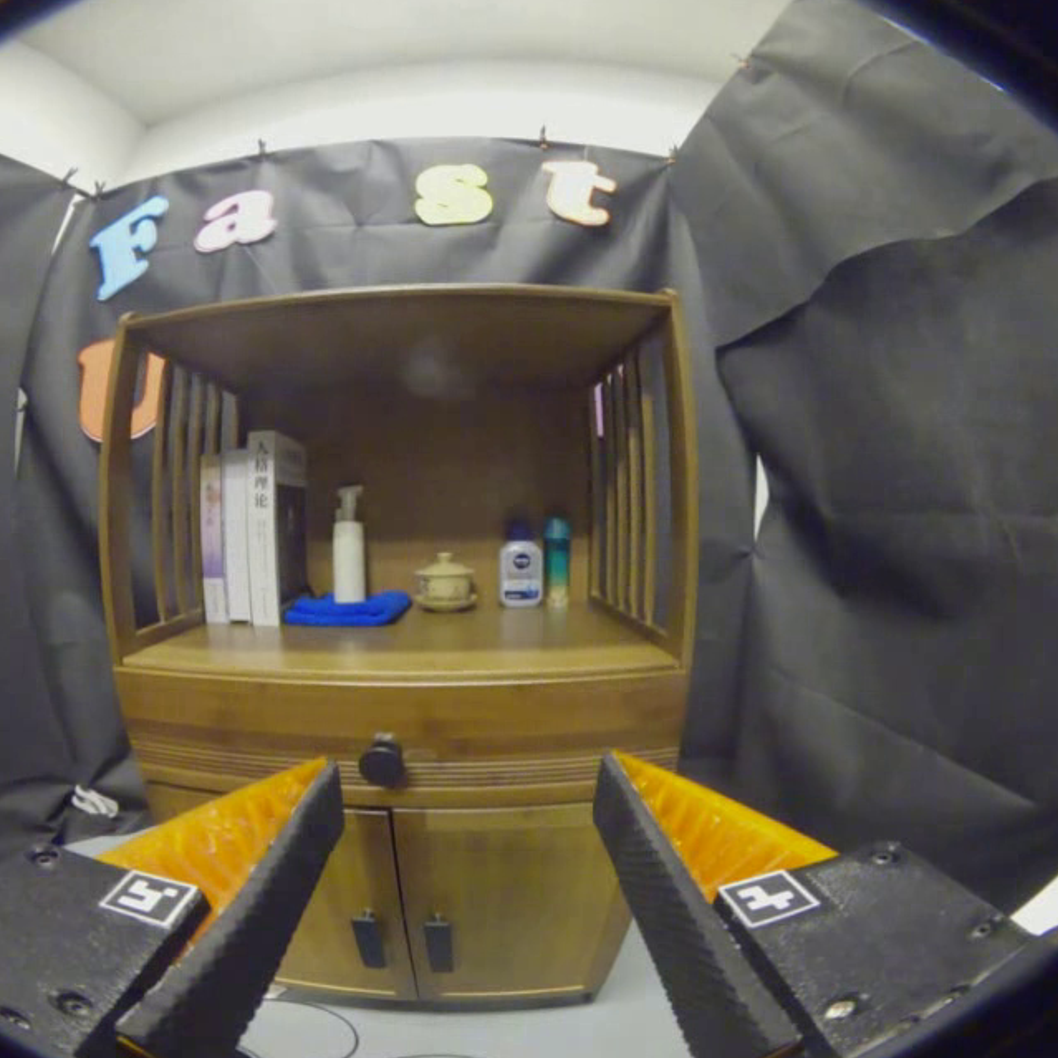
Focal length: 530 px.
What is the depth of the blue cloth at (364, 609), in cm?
72.3
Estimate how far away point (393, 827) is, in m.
0.434
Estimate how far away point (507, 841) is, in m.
0.438
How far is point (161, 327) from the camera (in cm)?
47.1
